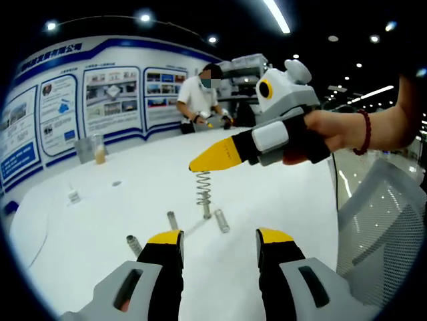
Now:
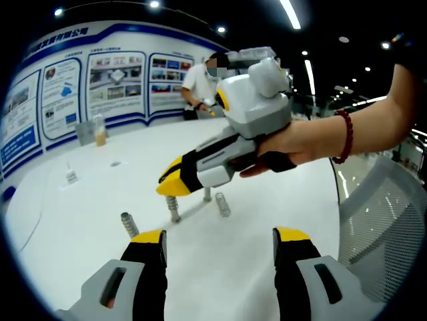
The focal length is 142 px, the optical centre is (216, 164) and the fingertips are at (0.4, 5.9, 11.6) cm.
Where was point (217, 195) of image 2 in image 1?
[216, 212]
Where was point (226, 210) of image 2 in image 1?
[225, 227]
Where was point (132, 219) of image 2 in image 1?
[137, 241]
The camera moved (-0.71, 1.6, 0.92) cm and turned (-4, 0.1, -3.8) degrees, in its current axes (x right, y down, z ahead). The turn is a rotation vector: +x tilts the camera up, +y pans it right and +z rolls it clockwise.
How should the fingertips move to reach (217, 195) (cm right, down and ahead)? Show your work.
In image 1: (216, 212)
Lens distortion: small
Corrected for the turn = (216, 212) rotated by (4, -0.1, 3.8) degrees = (213, 201)
Parallax in y = 201 - 195 = 6 px, too small to triangulate
Estimated depth ≈ 26.4 cm
Right of the camera ≈ 0.1 cm
Down from the camera ≈ 6.0 cm
From the fingertips = (right, down, depth) - fingertips = (0.1, 6.0, 26.4) - (0.4, 5.9, 11.6) = (-0.3, 0.1, 14.8) cm
Between the fingers? no
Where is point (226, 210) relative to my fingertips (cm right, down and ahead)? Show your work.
In image 1: (225, 227)
Lens distortion: small
Corrected for the turn = (225, 227) rotated by (4, -0.1, 3.8) degrees = (221, 216)
Parallax in y = 216 - 210 = 6 px, too small to triangulate
Estimated depth ≈ 22.8 cm
Right of the camera ≈ 1.6 cm
Down from the camera ≈ 7.8 cm
From the fingertips = (right, down, depth) - fingertips = (1.6, 7.8, 22.8) - (0.4, 5.9, 11.6) = (1.2, 1.9, 11.2) cm
Between the fingers? no
